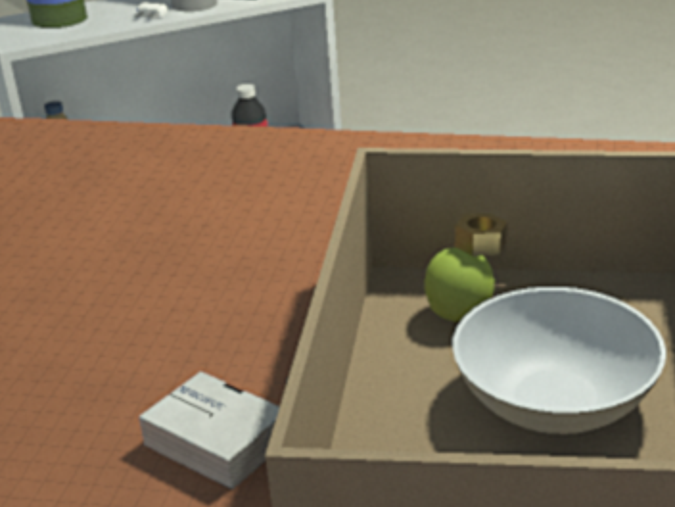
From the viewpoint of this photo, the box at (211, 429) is 78.7 centimetres away.
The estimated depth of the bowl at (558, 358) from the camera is 85.8 centimetres.
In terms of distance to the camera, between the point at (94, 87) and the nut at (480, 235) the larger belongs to the point at (94, 87).
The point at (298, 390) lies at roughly 67.0 centimetres from the camera.
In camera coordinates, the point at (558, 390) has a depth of 82.7 centimetres.
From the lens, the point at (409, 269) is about 100.0 centimetres away.
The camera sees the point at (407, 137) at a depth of 125.3 centimetres.
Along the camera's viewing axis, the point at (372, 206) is 97.6 centimetres out.
